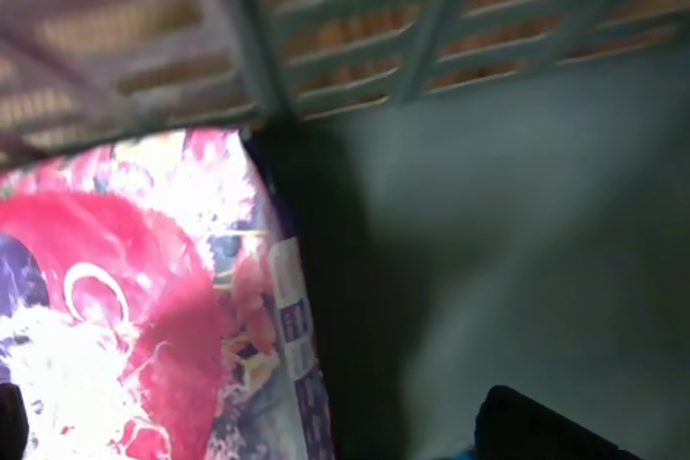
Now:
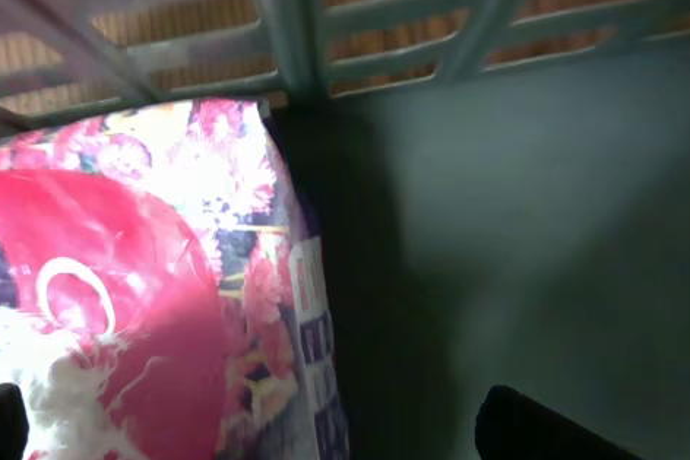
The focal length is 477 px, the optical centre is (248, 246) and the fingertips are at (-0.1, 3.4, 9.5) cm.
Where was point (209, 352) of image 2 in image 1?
[207, 335]
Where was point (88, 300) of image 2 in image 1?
[106, 297]
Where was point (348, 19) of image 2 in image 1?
[305, 66]
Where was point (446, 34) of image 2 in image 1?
[389, 69]
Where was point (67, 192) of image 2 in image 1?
[86, 209]
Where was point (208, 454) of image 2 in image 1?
[209, 419]
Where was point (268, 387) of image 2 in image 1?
[256, 362]
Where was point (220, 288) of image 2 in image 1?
[213, 283]
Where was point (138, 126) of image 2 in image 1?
[141, 154]
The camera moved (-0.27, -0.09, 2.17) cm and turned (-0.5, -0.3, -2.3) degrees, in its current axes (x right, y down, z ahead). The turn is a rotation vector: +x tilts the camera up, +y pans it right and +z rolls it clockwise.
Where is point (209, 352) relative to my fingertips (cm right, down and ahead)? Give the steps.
Same point in image 1: (207, 335)
Lens distortion: small
With the camera's turn undone = (207, 335) rotated by (0.5, 0.3, 2.3) degrees = (206, 329)
Shift in y = 329 - 352 = -23 px
Pixels from centre = 329 - 246 = 83 px
Depth = (focal length · move down - pixels from centre · move ahead) / shift = (477 · (-0.09) - 83 · 2.17) / (-23) = (-42.93 - 180.11) / (-23) = -223.04 / (-23) = 9.7 cm
Right of the camera = (x - centre x) · depth / focal length = (209 - 248) · 9.7 / 477 = -0.8 cm
Down from the camera = (y - centre y) · depth / focal length = (352 - 246) · 9.7 / 477 = 2.2 cm
From the fingertips = (right, down, depth) - fingertips = (-0.8, 2.2, 9.7) - (-0.1, 3.4, 9.5) = (-0.7, -1.2, 0.2) cm
Between the fingers? maybe
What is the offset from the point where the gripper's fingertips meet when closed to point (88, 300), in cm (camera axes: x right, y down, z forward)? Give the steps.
Same point in image 1: (106, 297)
Lens distortion: small
With the camera's turn undone = (106, 297) rotated by (0.5, 0.3, 2.3) degrees = (107, 287)
Shift in x = 107 - 88 = 19 px
Pixels from centre = 107 - 248 = -141 px
Depth = (focal length · move right - pixels from centre · move ahead) / shift = (477 · (-0.27) - (-141) · 2.17) / 19 = (-128.79 - (-305.97)) / 19 = 177.18 / 19 = 9.3 cm
Right of the camera = (x - centre x) · depth / focal length = (88 - 248) · 9.3 / 477 = -3.1 cm
Down from the camera = (y - centre y) · depth / focal length = (300 - 246) · 9.3 / 477 = 1.1 cm
From the fingertips = (right, down, depth) - fingertips = (-3.1, 1.1, 9.3) - (-0.1, 3.4, 9.5) = (-3.0, -2.3, -0.2) cm
Between the fingers? no
